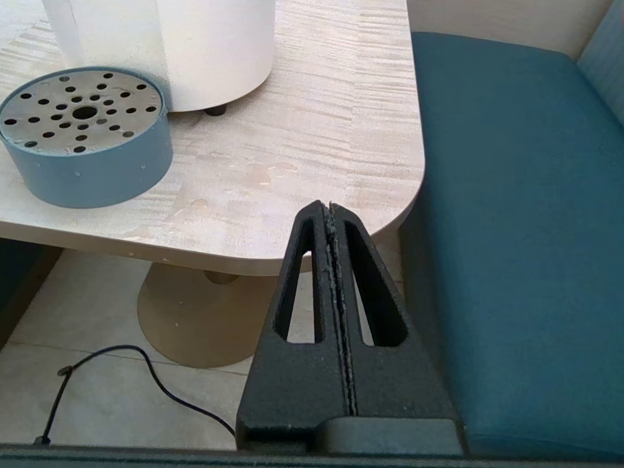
Between the point at x=348, y=39 and the point at x=448, y=349, the one closer to the camera is the point at x=348, y=39.
Judging by eye, the point at x=24, y=272 is 0.945 m from the camera.
The z-distance from the camera to the point at x=494, y=113 is 0.965 m.
The distance between the camera and the point at x=540, y=403 comes out to 0.537 m.
